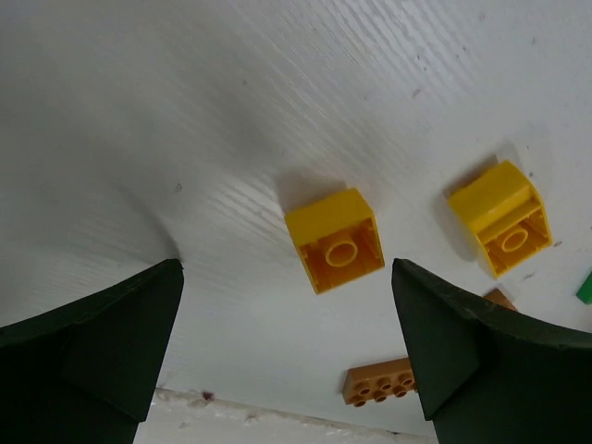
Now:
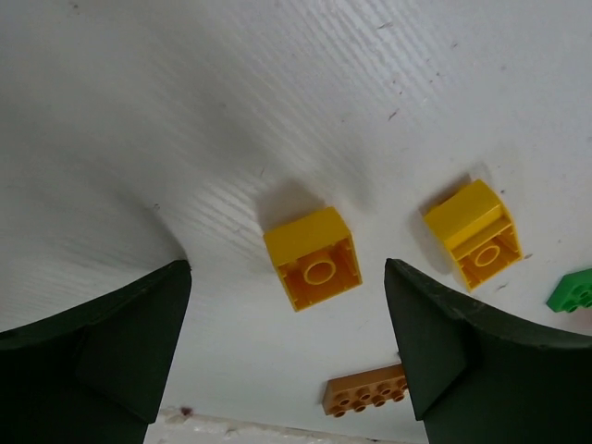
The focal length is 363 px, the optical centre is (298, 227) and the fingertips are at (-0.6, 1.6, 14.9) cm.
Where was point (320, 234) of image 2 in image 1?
[342, 215]
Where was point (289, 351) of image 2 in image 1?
[309, 337]
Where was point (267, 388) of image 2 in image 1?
[287, 375]
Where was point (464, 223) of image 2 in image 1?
[490, 205]
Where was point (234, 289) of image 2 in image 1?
[255, 273]
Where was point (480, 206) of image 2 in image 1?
[507, 188]
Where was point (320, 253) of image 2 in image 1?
[342, 234]
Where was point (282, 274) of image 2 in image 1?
[303, 255]
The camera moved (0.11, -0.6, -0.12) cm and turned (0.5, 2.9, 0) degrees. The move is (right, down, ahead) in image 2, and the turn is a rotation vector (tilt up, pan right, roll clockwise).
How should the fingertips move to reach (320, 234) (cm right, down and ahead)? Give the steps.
Match in image 1: (342, 215)
Lens distortion: small
Corrected for the turn = (342, 215) rotated by (-0.5, -2.9, 0) degrees = (323, 218)
Parallax in y = 218 - 234 = -16 px
Pixels from centre = 218 - 227 = -9 px
Depth = (focal length × move down - pixels from centre × move ahead) / parallax = (363 × (-0.6) - (-9) × (-0.12)) / (-16) = (-217.8 - 1.08) / (-16) = -218.88 / (-16) = 13.7 cm
Right of the camera = (x - centre x) × depth / focal length = (320 - 298) × 13.7 / 363 = 0.8 cm
Down from the camera = (y - centre y) × depth / focal length = (234 - 227) × 13.7 / 363 = 0.3 cm
From the fingertips = (right, down, depth) - fingertips = (0.8, 0.3, 13.7) - (-0.6, 1.6, 14.9) = (1.4, -1.3, -1.2) cm
Between the fingers? maybe
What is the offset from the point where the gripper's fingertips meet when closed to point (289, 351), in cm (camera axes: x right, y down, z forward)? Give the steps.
Match in image 1: (309, 337)
Lens distortion: small, but there's too little parallax to triangulate reliably
Depth ≈ 20.9 cm
Right of the camera = (x - centre x) × depth / focal length = (289 - 298) × 20.9 / 363 = -0.5 cm
Down from the camera = (y - centre y) × depth / focal length = (351 - 227) × 20.9 / 363 = 7.1 cm
From the fingertips = (right, down, depth) - fingertips = (-0.5, 7.1, 20.9) - (-0.6, 1.6, 14.9) = (0.1, 5.5, 6.0) cm
Between the fingers? no
